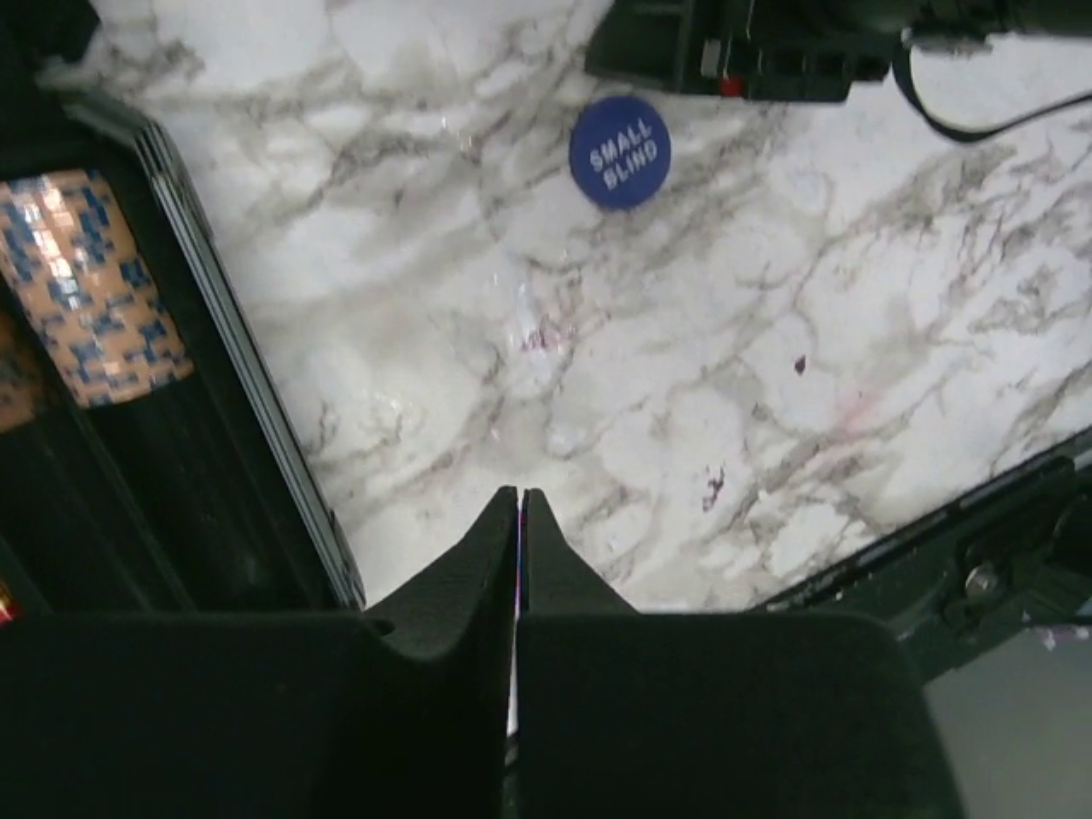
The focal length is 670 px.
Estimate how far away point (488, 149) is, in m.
0.276
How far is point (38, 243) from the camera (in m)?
0.198
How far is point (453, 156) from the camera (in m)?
0.272
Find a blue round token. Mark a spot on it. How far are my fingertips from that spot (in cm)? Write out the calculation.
Where the fingertips would meet: pixel (521, 502), depth ~ 14.9 cm
Blue round token: pixel (620, 144), depth ~ 29.0 cm
Ahead = object depth - fingertip depth = 29.0 - 14.9 = 14.1 cm
Right of the fingertips ~ 3.7 cm
Down from the fingertips ~ -13.8 cm
Total distance = sqrt(ahead**2 + right**2 + down**2) = sqrt(14.1**2 + 3.7**2 + (-13.8)**2) = 20.1 cm
